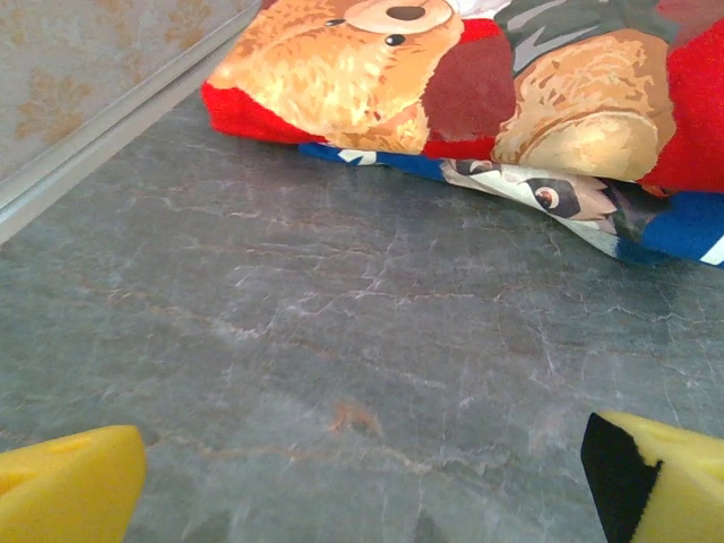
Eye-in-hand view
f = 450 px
pre-approach TCP alignment for the red cloth @ (690, 158)	Right 11.2 cm and up 4.1 cm
the red cloth @ (690, 158) forward separation from the jaw tips along the gripper's pointing direction	8.6 cm
